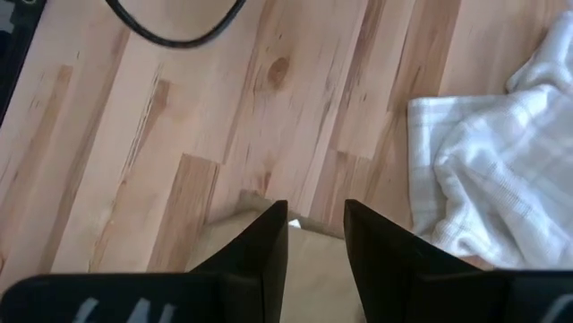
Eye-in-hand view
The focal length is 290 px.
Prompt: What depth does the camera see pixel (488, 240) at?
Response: Around 0.224 m.

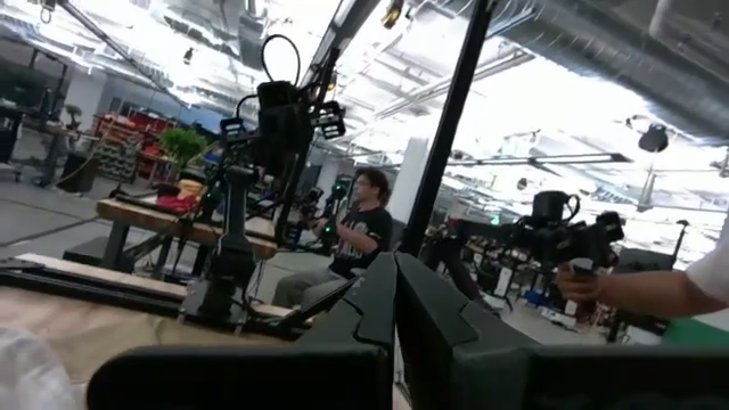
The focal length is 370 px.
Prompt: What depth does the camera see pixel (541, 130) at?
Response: Around 5.389 m.

